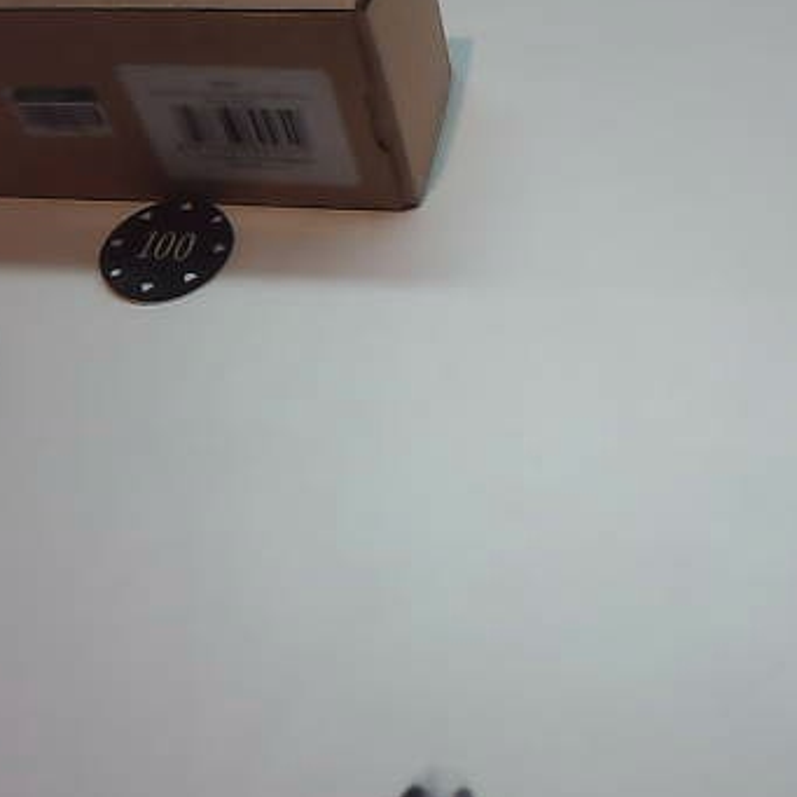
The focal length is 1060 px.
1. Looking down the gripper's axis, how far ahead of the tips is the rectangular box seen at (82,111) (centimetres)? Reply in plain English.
Approx. 23.2 centimetres.
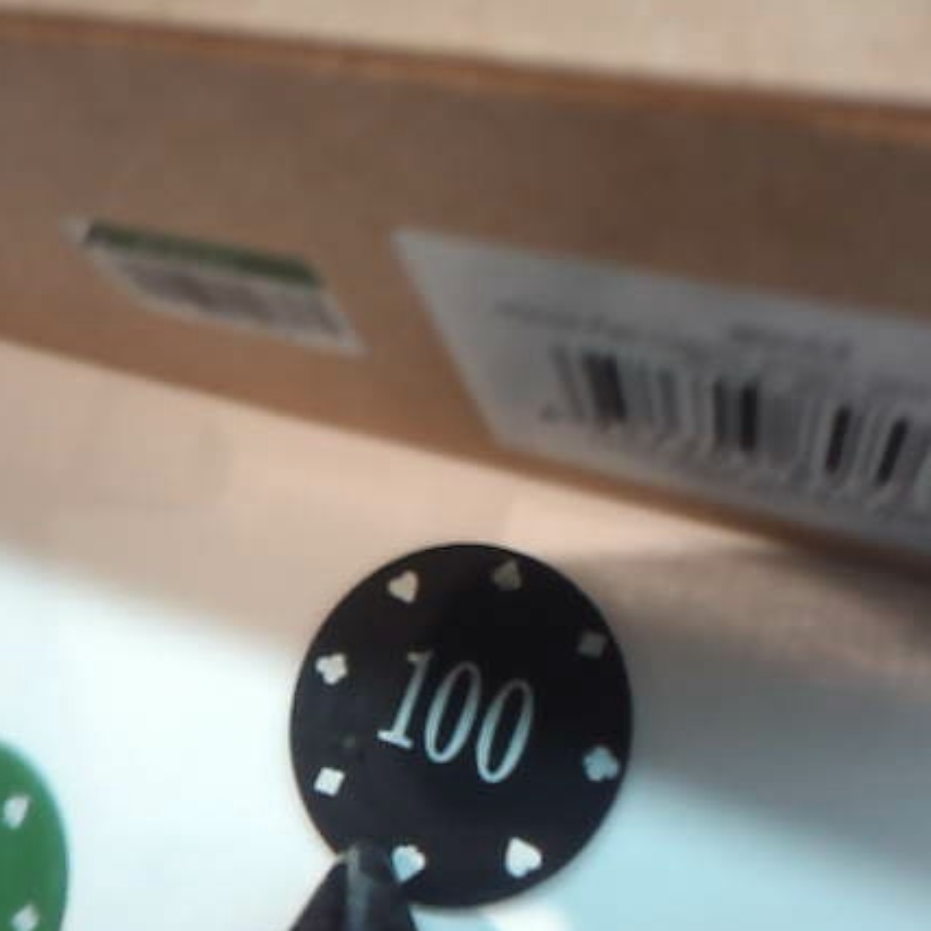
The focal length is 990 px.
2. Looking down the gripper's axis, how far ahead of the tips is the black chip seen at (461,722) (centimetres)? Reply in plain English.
Approx. 1.7 centimetres.
